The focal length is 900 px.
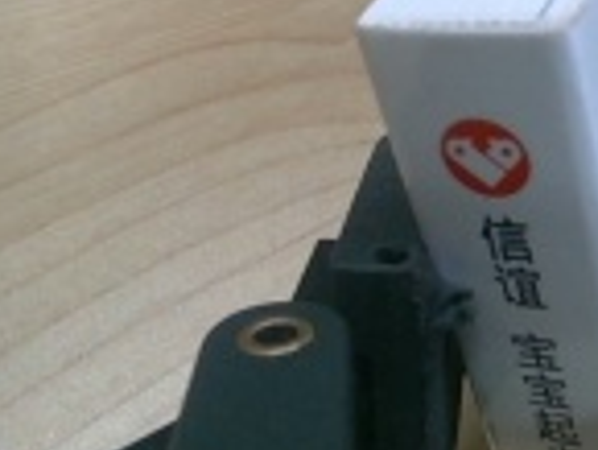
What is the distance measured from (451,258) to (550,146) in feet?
0.05

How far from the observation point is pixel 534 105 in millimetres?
61

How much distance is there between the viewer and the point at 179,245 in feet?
0.57

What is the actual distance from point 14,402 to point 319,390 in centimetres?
9.8

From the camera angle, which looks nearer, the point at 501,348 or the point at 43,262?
the point at 501,348

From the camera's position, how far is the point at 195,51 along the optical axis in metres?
0.20

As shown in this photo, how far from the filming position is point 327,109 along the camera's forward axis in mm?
201

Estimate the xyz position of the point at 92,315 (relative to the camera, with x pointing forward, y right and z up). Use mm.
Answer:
(163, -33, -15)

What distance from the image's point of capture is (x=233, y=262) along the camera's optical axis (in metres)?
0.17

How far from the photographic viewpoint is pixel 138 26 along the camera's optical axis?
0.664 feet

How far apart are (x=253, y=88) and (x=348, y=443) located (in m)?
0.15

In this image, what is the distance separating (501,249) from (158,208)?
0.376 feet

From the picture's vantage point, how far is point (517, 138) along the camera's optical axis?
0.06m

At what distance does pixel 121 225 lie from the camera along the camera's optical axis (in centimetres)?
17.4

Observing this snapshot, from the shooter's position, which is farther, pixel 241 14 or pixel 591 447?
pixel 241 14

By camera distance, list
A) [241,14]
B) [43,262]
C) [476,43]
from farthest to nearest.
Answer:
[241,14], [43,262], [476,43]

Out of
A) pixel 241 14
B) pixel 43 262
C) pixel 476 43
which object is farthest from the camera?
pixel 241 14

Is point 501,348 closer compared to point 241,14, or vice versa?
point 501,348

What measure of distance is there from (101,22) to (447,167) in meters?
0.15

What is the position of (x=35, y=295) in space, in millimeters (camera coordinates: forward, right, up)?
(163, -42, -11)

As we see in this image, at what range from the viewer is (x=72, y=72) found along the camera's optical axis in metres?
0.19

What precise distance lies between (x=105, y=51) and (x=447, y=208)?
14.0cm

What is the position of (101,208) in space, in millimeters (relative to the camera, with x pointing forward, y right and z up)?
(175, -34, 3)
